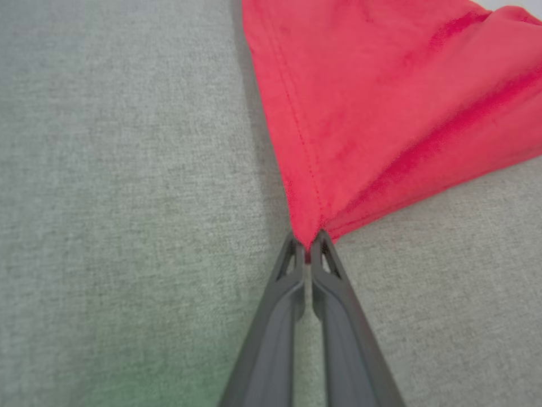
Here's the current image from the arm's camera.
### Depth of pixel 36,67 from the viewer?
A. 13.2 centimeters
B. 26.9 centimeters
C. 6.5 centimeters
A.

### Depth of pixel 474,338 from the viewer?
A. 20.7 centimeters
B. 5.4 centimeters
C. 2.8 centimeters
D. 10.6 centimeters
D.

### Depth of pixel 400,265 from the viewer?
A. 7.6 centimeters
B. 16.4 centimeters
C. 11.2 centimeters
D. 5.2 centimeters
C.

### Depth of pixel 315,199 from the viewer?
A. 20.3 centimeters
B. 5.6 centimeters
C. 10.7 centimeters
C.

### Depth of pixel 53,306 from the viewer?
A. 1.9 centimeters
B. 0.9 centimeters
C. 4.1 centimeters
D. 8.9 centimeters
D.

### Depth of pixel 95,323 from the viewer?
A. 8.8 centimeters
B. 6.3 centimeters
A.

